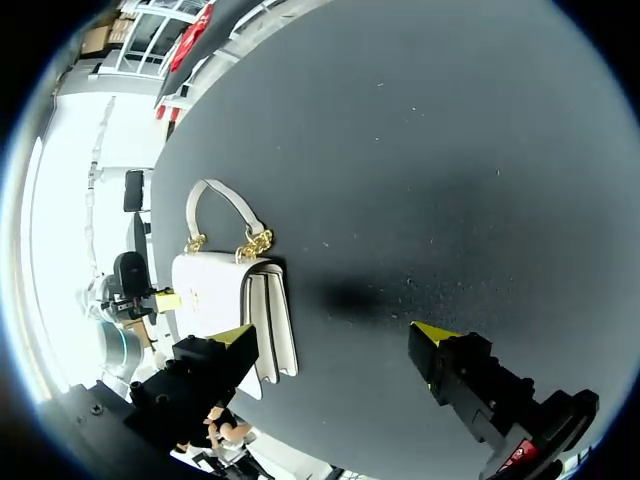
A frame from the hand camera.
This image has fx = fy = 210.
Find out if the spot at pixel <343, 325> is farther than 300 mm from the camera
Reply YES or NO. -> NO
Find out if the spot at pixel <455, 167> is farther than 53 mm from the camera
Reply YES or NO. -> YES
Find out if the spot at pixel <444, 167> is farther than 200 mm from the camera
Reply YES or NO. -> NO
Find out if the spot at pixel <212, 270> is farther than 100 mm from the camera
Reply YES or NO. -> YES
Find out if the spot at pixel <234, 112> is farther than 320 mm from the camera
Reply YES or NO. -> NO
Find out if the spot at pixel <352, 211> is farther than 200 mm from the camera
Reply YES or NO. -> NO
